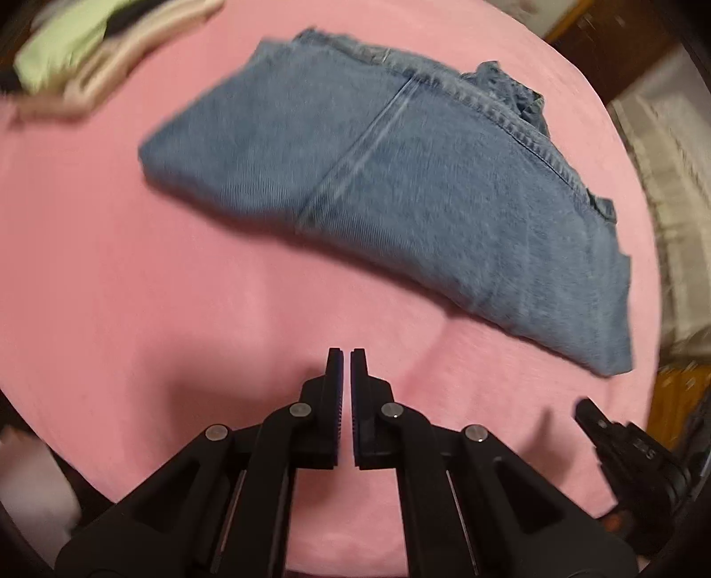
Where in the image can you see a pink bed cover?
(133, 289)

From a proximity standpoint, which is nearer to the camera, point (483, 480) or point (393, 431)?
point (483, 480)

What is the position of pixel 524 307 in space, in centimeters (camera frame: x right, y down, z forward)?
(14.7, 1.9, 20.2)

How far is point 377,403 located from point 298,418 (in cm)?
2.7

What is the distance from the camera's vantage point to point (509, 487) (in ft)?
0.160

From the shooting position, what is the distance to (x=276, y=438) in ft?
0.213

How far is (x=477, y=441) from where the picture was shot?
0.063m

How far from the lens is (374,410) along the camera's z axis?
0.082 m

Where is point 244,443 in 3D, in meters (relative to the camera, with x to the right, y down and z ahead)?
(-0.033, 0.047, 0.067)

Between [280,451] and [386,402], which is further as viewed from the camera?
[386,402]

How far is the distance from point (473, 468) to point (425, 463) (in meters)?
0.013

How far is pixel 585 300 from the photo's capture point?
0.228 metres

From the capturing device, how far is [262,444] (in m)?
0.062

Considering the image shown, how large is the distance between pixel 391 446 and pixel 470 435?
0.024m

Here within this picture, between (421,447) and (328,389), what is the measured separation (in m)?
0.040

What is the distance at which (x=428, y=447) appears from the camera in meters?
0.062

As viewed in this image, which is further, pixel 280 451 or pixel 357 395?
pixel 357 395

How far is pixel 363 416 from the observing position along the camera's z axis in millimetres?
79
